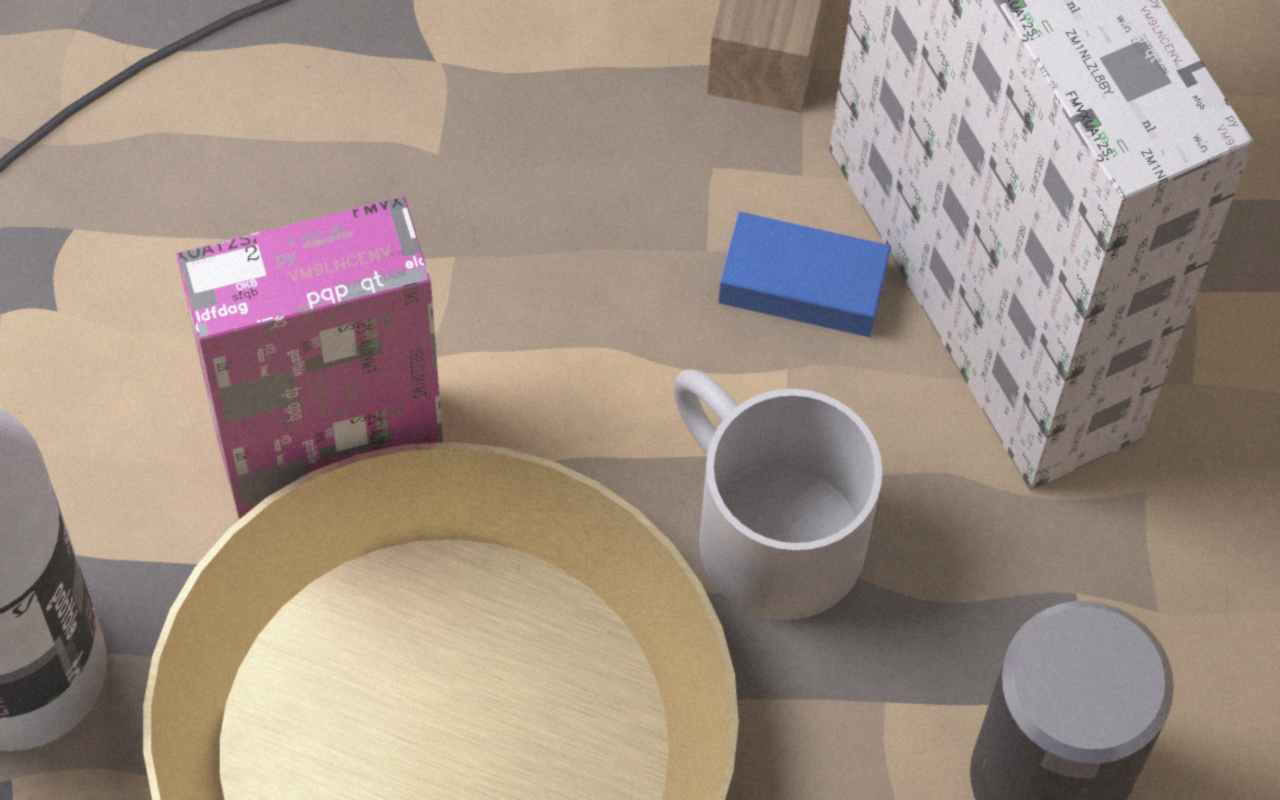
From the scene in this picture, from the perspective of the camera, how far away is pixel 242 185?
1524 mm

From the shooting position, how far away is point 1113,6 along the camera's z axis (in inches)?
49.70

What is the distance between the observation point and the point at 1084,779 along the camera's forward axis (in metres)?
1.312

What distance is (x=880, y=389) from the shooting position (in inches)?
58.60

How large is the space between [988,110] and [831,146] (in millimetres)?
216

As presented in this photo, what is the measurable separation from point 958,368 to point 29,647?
0.428 meters

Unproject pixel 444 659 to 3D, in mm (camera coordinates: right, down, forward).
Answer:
(-82, 109, 1427)

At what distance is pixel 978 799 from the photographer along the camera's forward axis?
4.592ft

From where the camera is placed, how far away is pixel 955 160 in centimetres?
138.1

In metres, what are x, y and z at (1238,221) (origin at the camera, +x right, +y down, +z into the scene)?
(0.269, -0.080, 1.527)

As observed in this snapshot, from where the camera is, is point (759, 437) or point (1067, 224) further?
point (759, 437)

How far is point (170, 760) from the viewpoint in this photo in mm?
1374

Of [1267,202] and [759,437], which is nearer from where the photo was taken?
[759,437]

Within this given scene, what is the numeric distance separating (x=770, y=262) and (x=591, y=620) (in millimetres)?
180

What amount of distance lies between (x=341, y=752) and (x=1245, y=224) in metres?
0.470

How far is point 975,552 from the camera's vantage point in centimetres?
145.7

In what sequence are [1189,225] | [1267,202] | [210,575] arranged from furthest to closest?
[1267,202]
[210,575]
[1189,225]
